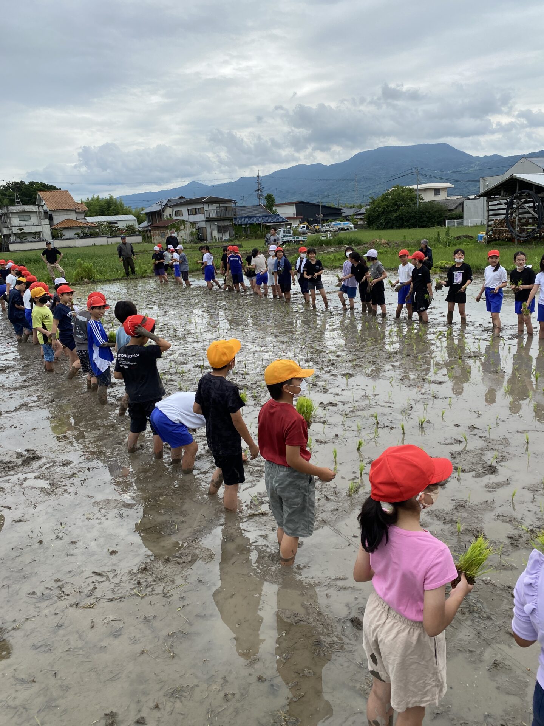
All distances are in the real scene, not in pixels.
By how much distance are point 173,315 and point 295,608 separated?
12.4 metres

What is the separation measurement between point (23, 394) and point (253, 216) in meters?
66.1

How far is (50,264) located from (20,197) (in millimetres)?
65987

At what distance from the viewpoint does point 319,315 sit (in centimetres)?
1356

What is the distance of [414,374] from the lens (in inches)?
310

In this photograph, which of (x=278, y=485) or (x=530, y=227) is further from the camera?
(x=530, y=227)

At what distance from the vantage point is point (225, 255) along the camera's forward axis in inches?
749

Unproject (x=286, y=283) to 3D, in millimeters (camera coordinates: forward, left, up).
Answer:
(15500, -446, 2439)

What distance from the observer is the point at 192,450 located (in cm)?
524

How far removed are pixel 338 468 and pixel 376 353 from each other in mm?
4483

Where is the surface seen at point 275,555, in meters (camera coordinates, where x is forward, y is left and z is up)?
(3.86, -0.02, -1.47)

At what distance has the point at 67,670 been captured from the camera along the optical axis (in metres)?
2.94

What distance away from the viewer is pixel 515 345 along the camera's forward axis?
9.07 metres

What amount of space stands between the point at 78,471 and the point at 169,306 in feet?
37.6

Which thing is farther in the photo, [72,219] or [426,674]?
[72,219]

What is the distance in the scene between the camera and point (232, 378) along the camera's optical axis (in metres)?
8.38

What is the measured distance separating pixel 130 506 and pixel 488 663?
324 centimetres

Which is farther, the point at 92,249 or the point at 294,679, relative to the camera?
the point at 92,249

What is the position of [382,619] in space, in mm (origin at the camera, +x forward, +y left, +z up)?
(2086, -455, -1060)

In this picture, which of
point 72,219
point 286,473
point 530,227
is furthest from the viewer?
point 72,219

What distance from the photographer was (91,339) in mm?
7258

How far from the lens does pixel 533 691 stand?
2619mm

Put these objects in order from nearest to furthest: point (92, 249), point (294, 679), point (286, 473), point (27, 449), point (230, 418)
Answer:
point (294, 679) < point (286, 473) < point (230, 418) < point (27, 449) < point (92, 249)
